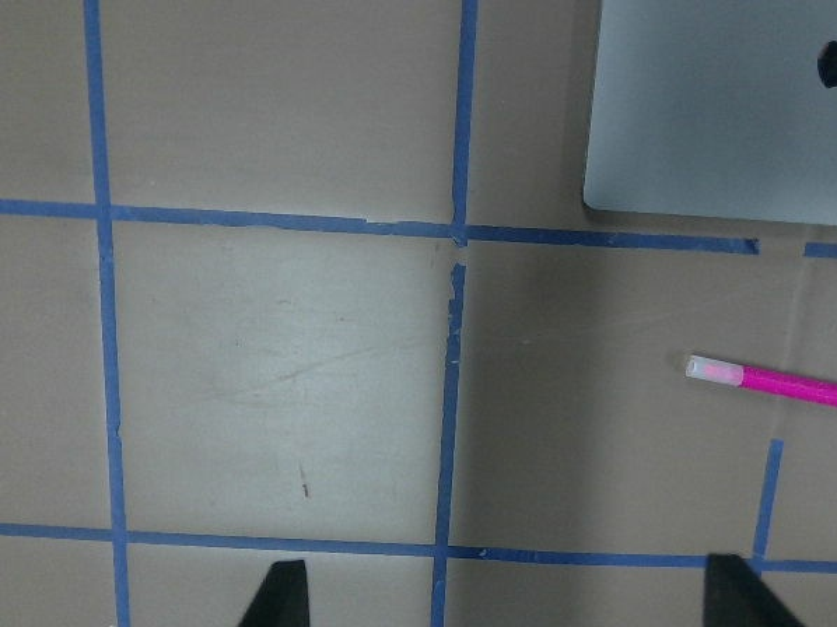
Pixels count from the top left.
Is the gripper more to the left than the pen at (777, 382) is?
yep
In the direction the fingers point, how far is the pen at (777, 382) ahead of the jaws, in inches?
11.6 in
